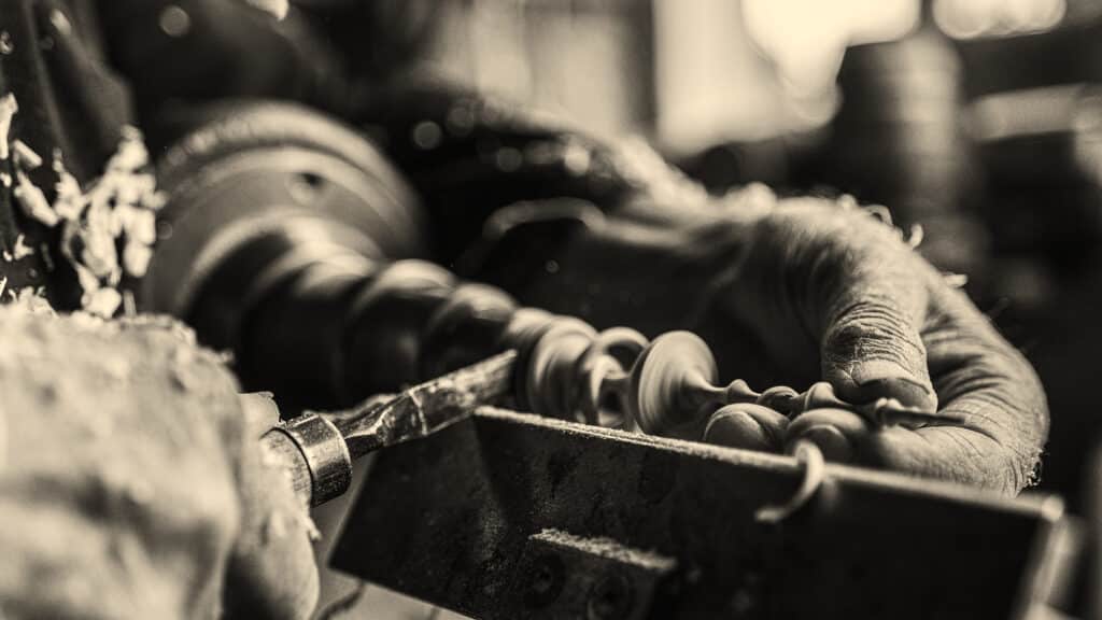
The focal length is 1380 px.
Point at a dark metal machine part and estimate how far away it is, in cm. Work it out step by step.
Location: (678, 534)
Edges: (353, 512), (1047, 557)
Span in pixels = √((1047 - 353)² + (557 - 512)²) = 695 px
Real span ≈ 18.6 cm
Distance from the camera = focal length · real span / span in pixels = 1380 · 18.6 / 695 = 36.9 cm
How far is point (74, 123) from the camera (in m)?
0.540
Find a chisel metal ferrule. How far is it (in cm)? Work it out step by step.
Location: (321, 454)
Edges: (302, 414), (339, 494)
Span in pixels = √((339 - 302)² + (494 - 414)²) = 88 px
Real span ≈ 2.5 cm
Distance from the camera = focal length · real span / span in pixels = 1380 · 2.5 / 88 = 39.2 cm
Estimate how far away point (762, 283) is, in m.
0.521
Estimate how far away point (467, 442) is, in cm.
43.6
